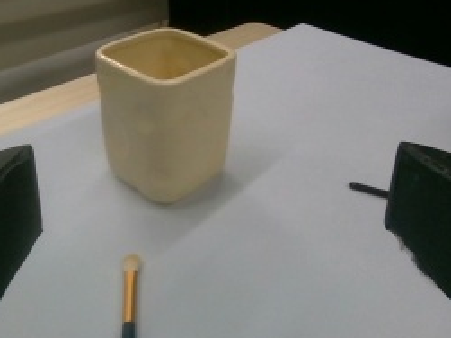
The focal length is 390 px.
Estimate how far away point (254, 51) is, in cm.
55.8
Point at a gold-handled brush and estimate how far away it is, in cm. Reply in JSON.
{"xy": [133, 261], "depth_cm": 25.7}
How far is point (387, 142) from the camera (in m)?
0.375
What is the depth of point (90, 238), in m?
0.277
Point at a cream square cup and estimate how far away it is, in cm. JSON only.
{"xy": [164, 69], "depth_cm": 32.9}
